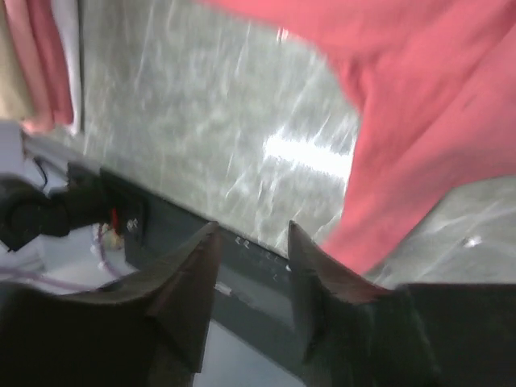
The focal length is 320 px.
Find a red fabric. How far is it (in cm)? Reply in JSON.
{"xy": [47, 38], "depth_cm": 39.9}
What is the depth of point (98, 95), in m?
0.434
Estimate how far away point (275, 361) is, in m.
0.334
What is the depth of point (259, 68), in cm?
27.7
